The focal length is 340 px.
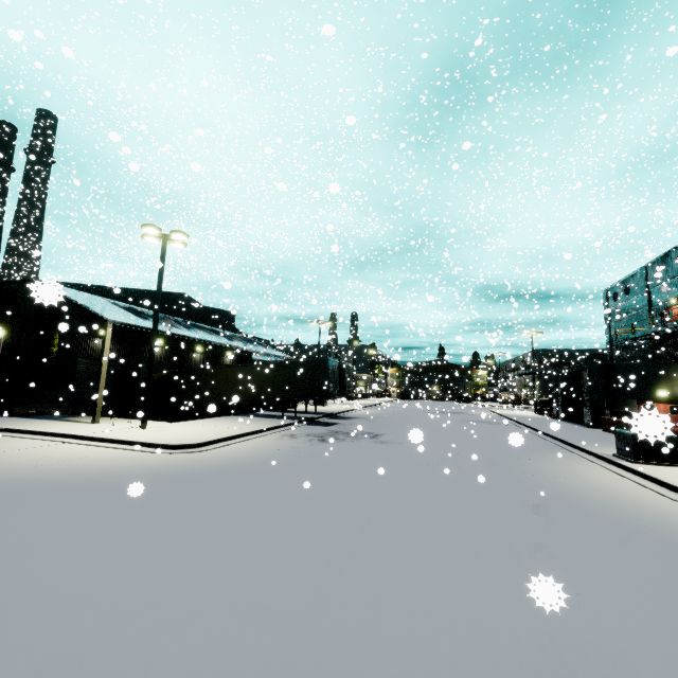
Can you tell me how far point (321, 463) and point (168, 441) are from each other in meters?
6.32

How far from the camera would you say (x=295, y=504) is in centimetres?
761

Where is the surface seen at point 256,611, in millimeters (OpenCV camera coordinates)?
(-968, 3217, 3998)

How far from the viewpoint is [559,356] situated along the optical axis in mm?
64125

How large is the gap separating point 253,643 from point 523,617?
10.4 ft

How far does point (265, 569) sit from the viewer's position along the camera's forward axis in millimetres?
4910

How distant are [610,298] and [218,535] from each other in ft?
158

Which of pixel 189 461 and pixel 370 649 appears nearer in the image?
pixel 370 649

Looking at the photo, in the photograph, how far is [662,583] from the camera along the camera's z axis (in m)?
4.96

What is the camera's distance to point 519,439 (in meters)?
3.24

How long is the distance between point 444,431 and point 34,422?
75.0 feet

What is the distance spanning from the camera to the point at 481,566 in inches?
207

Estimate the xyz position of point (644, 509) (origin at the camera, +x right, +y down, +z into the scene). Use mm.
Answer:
(7445, 4142, 8258)

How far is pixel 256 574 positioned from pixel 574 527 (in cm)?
640

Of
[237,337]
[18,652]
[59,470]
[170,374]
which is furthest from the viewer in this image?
[237,337]

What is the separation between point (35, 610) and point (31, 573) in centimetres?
101

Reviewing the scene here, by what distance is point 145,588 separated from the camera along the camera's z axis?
4348 mm

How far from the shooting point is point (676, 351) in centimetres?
2836

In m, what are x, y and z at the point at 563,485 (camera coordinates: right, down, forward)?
(6.65, 4.36, 10.06)

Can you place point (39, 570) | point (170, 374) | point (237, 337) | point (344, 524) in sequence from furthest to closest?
1. point (237, 337)
2. point (170, 374)
3. point (344, 524)
4. point (39, 570)

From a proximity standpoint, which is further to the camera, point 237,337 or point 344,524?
point 237,337

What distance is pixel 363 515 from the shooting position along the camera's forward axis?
712 centimetres
